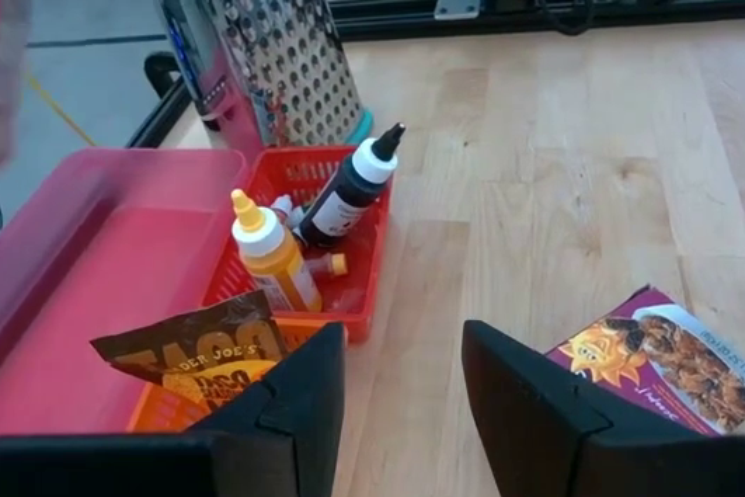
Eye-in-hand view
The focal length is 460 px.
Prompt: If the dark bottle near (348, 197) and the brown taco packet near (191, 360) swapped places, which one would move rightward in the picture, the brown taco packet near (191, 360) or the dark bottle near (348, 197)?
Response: the brown taco packet

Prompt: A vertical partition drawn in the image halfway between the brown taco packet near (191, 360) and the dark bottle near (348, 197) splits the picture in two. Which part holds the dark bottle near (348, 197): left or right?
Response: right

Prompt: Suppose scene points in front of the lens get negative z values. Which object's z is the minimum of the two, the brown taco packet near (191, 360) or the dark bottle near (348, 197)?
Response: the dark bottle

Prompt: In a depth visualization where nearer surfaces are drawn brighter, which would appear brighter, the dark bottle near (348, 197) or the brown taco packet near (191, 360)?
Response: the brown taco packet

